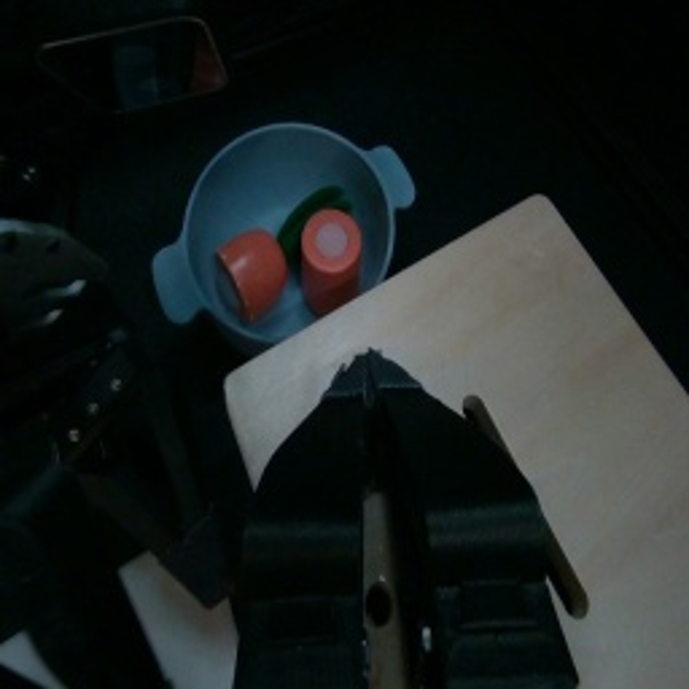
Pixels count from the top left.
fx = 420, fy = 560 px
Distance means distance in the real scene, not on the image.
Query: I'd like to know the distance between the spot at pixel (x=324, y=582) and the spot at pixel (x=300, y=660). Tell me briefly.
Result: They're about 0.009m apart.
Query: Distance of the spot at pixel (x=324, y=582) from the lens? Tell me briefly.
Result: The depth is 0.069m.
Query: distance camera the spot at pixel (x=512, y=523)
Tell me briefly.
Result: That's 0.072m.
